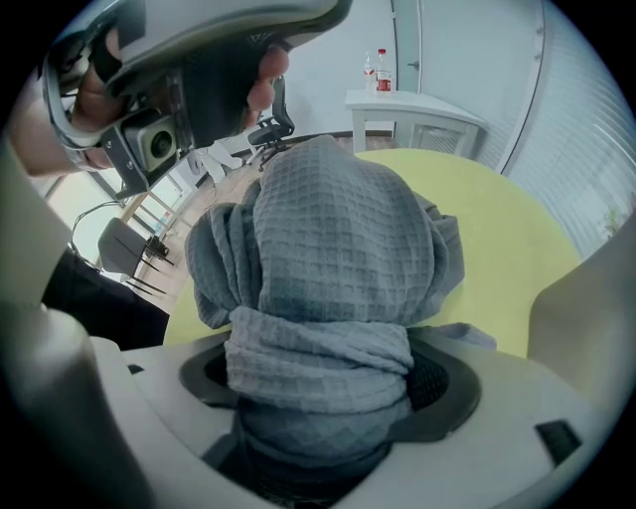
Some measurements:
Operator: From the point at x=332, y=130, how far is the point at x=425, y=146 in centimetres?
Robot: 151
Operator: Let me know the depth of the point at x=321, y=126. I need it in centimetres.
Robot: 186
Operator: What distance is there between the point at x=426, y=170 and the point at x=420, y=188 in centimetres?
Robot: 6
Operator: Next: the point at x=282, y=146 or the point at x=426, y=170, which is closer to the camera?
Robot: point at x=426, y=170
